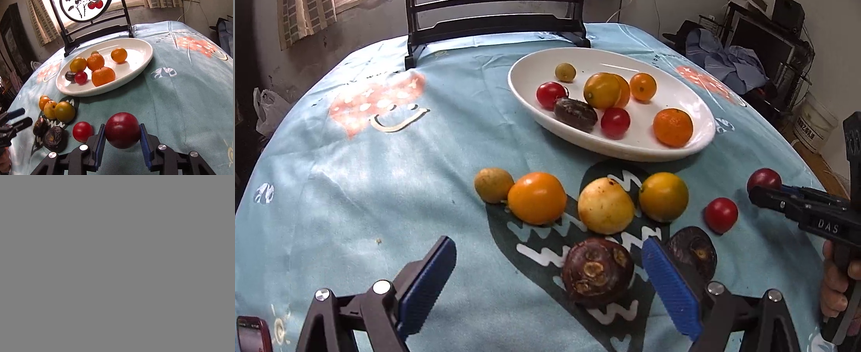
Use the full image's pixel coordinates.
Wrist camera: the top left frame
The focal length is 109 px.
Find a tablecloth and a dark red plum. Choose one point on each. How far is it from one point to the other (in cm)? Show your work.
Tablecloth: pixel (195, 99), depth ≈ 13.0 cm
Dark red plum: pixel (122, 130), depth ≈ 9.5 cm
Difference across the image ≈ 10.7 cm
Depth difference = 13.0 - 9.5 = 3.5 cm
Total distance = √(difference across the image² + depth difference²) = √(10.7² + 3.5²) = 11.3 cm
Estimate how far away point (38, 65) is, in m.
0.953
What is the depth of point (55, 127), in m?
0.152
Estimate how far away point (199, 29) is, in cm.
74.5
